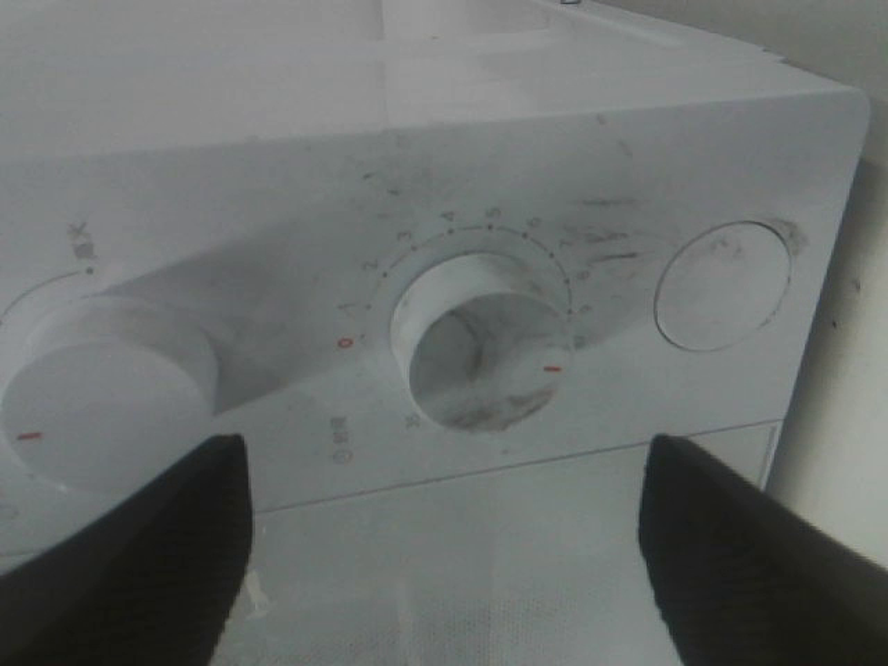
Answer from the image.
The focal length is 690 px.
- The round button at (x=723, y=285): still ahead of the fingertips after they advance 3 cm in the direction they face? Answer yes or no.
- Yes
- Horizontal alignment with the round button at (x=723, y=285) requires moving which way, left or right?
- Right
